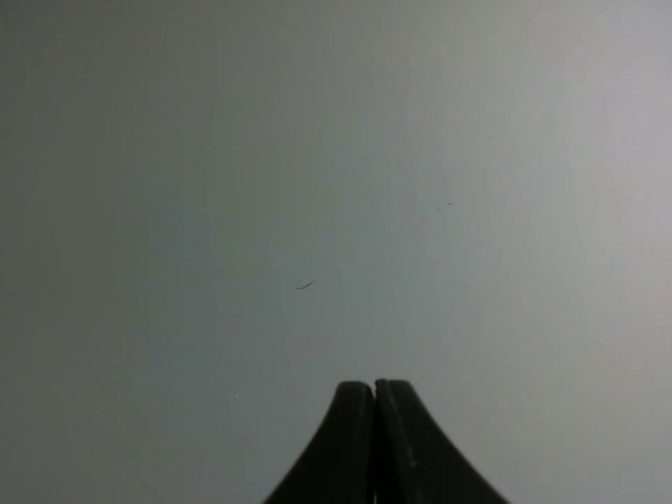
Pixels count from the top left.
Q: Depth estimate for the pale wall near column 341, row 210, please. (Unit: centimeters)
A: 76.4 centimeters
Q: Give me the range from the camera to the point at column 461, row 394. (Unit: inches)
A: 29.4 inches
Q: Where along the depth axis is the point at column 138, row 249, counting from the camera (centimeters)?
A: 77.9 centimeters
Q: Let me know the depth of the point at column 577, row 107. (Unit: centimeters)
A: 77.2 centimeters
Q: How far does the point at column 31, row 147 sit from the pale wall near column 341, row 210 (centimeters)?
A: 38.2 centimeters
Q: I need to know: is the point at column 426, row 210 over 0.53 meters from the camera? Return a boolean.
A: true
